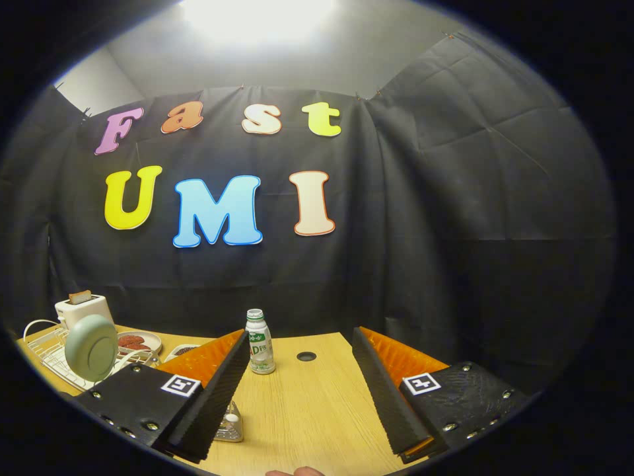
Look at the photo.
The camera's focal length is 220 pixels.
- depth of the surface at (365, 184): 88.8 centimetres
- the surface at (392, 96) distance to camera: 78.2 centimetres
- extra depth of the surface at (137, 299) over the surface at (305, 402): 29.3 centimetres
